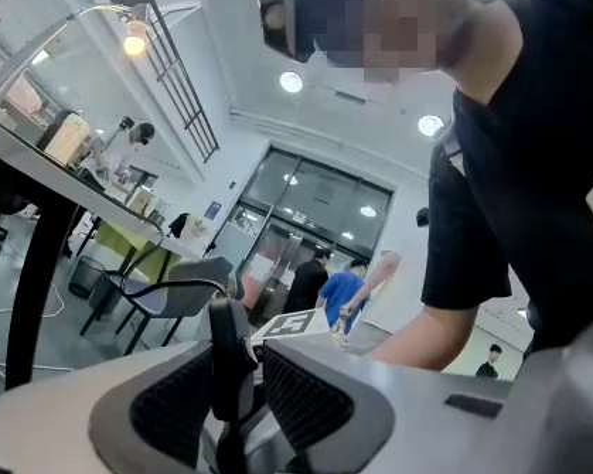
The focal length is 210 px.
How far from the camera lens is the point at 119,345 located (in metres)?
0.917

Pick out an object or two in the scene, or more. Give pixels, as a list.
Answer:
- lamp (133, 44)
- thin dark upright strip (227, 353)

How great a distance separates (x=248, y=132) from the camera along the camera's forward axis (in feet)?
18.017

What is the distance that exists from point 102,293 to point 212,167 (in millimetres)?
4661

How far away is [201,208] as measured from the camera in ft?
15.481

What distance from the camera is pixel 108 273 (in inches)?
44.26

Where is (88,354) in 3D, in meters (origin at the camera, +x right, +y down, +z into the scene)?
(-0.983, 0.612, 0.651)

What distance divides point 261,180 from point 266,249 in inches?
74.08

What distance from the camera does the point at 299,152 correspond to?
18.128ft

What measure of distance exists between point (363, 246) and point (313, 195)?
66.39 inches

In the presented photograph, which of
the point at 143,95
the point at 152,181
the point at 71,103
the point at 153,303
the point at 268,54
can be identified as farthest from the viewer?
the point at 152,181

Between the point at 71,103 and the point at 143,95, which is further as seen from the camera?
the point at 143,95

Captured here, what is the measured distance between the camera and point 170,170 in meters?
4.813

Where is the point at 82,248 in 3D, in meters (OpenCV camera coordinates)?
(-2.399, 0.138, 1.657)

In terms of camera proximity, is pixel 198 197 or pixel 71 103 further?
pixel 198 197

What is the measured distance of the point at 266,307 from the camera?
444.9cm

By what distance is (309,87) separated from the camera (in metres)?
4.516

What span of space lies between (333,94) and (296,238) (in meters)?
3.420
